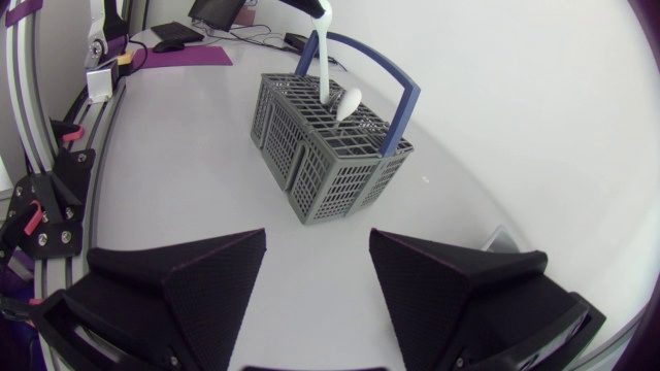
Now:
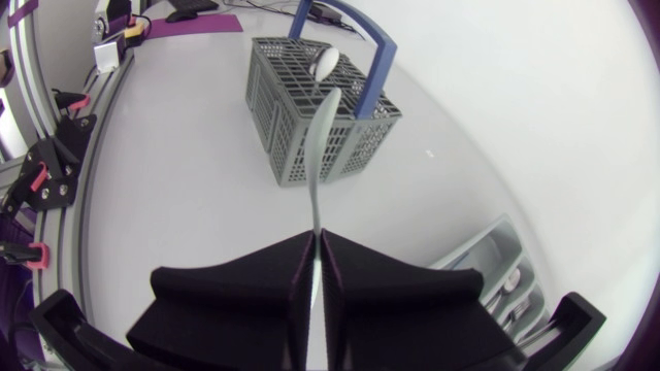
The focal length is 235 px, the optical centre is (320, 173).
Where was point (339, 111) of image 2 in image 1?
[368, 151]
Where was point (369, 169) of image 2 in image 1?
[379, 200]
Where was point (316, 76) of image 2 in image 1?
[337, 116]
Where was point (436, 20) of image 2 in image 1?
[418, 49]
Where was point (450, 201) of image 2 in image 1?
[451, 222]
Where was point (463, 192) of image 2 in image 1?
[460, 212]
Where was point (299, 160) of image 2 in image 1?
[327, 198]
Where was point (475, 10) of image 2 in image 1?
[456, 38]
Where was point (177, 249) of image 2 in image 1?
hidden
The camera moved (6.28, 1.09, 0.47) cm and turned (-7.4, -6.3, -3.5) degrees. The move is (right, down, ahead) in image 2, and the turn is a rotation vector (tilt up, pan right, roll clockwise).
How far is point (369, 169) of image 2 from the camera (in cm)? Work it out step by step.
Same point in image 1: (379, 200)
Lens distortion: small
Without the rotation = (379, 200) rotated by (7.4, 6.3, 3.5) degrees = (406, 174)
Shift in x = 406 - 369 = 37 px
Pixels from centre = 406 - 320 = 86 px
Depth = (focal length * move right - pixels from centre * move ahead) / shift = (235 * 6.28 - 86 * 0.47) / 37 = (1475.8 - 40.42) / 37 = 1435.38 / 37 = 38.8 cm
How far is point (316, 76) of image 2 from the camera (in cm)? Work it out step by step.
Same point in image 1: (337, 116)
Lens distortion: small
Without the rotation = (337, 116) rotated by (7.4, 6.3, 3.5) degrees = (369, 84)
Shift in x = 369 - 316 = 53 px
Pixels from centre = 369 - 320 = 49 px
Depth = (focal length * move right - pixels from centre * move ahead) / shift = (235 * 6.28 - 49 * 0.47) / 53 = (1475.8 - 23.03) / 53 = 1452.77 / 53 = 27.4 cm
